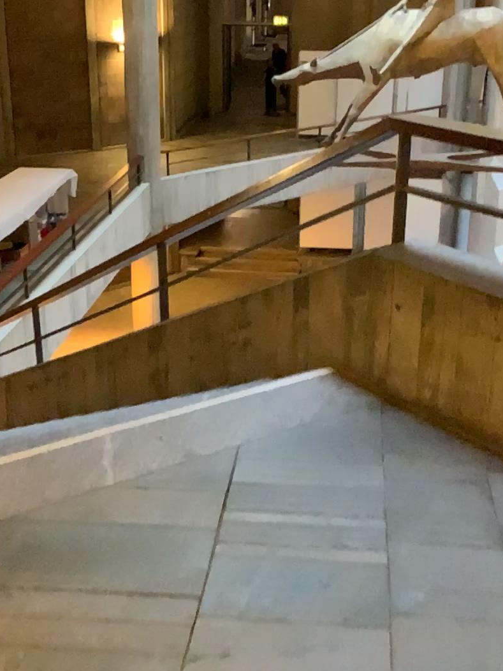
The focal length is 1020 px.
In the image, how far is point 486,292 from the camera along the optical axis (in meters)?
3.20

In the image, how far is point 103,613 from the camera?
7.91 feet

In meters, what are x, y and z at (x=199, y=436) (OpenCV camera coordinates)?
(-0.17, 0.32, 3.27)

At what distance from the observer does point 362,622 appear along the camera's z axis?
2374 mm

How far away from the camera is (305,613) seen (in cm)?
241

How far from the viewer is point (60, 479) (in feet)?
9.90

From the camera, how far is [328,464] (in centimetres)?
310

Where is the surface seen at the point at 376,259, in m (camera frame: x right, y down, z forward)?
(0.44, -0.27, 3.60)

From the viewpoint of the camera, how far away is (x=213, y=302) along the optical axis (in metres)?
4.68

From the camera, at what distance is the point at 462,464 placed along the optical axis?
3.11m

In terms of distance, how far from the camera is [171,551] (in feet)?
8.71
